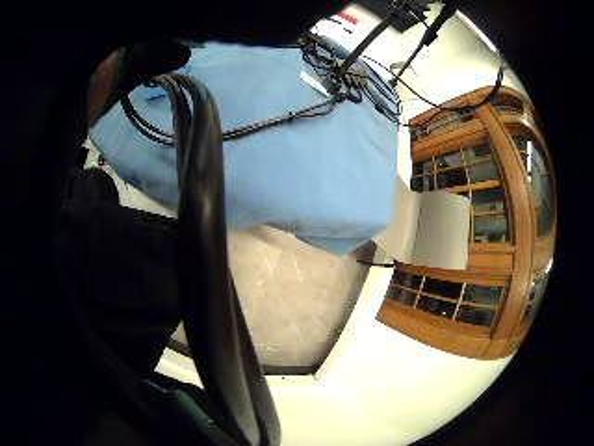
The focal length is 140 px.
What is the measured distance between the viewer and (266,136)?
5.26 inches

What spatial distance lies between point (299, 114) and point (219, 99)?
97 mm

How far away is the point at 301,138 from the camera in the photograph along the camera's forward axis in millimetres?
147

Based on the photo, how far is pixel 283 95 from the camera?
0.484ft

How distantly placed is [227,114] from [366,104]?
0.239m

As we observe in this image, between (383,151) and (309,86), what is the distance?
15.6cm

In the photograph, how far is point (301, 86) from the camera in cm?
16.0

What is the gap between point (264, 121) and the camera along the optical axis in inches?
5.19

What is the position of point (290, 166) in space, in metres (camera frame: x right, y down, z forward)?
(-0.011, -0.048, 0.139)

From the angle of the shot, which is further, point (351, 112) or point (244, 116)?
point (351, 112)

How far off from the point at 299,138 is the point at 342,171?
0.206 feet

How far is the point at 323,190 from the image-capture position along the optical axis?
15.7 cm

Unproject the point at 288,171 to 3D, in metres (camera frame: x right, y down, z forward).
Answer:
(-0.013, -0.042, 0.138)

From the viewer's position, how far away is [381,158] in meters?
0.202

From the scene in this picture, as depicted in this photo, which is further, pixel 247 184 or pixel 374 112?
pixel 374 112

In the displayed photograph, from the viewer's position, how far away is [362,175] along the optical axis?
0.181 metres

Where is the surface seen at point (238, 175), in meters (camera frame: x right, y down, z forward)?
(-0.058, -0.035, 0.123)

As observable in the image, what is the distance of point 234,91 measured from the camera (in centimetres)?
12.6

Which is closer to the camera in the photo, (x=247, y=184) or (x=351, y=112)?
(x=247, y=184)

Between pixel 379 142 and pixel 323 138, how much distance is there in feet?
0.387

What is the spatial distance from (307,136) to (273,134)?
0.038m
